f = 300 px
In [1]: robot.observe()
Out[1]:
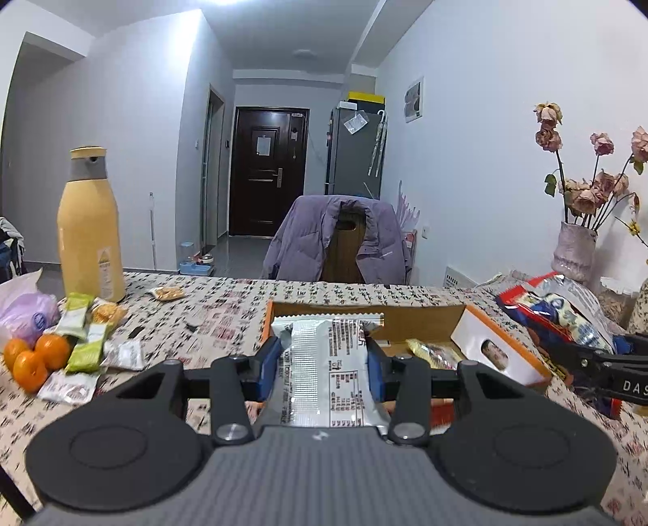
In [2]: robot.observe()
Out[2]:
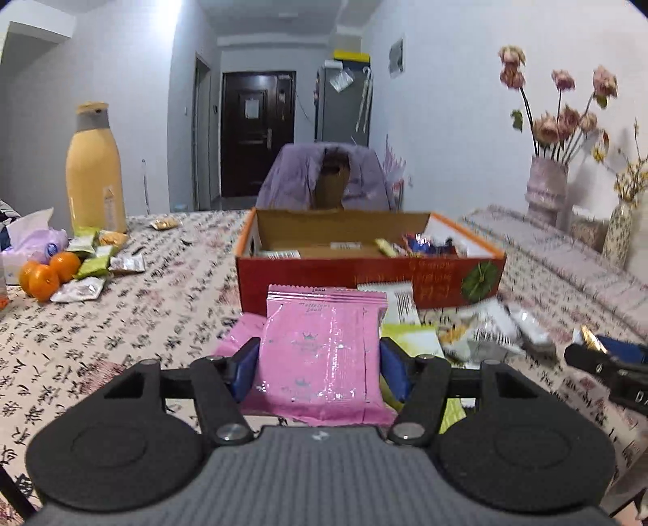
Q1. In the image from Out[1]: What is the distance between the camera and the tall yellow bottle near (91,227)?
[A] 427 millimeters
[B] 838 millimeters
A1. A

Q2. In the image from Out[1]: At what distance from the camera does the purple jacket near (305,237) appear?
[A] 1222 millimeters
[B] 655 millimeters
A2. A

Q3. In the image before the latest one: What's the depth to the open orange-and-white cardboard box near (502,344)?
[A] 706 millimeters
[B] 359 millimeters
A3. B

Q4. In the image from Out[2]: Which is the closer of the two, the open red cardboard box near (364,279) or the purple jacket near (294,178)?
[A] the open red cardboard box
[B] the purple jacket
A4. A

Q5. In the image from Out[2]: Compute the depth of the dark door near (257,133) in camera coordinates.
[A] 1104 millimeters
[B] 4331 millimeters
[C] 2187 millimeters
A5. B

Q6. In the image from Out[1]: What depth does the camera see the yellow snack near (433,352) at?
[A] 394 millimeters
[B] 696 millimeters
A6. A

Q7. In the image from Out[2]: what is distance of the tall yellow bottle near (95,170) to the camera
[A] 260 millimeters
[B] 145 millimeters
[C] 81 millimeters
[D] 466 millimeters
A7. D

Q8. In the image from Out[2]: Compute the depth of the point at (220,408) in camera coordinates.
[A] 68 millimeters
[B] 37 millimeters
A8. A

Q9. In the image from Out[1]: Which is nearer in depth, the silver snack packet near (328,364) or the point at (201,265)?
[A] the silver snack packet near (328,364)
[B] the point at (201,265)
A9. A

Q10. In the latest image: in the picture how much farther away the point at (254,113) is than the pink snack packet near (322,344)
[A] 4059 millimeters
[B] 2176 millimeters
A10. A

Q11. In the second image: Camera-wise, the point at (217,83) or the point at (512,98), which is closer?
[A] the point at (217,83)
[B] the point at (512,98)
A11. B

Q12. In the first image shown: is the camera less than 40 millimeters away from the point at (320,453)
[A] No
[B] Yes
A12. A

